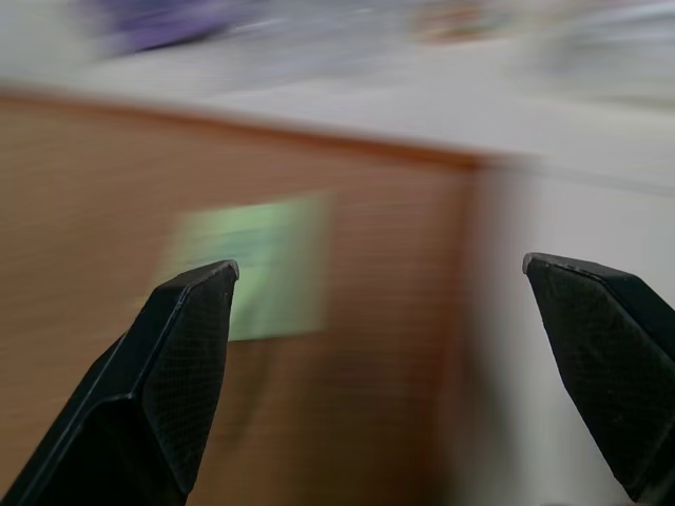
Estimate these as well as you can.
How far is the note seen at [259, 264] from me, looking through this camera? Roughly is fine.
17 cm from the camera.
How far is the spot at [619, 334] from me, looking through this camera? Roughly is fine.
7 cm from the camera.
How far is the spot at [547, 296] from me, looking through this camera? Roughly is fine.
9 cm from the camera.
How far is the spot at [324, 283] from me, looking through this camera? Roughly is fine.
17 cm from the camera.
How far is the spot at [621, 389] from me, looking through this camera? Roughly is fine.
7 cm from the camera.
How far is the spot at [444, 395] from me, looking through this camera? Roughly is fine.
13 cm from the camera.
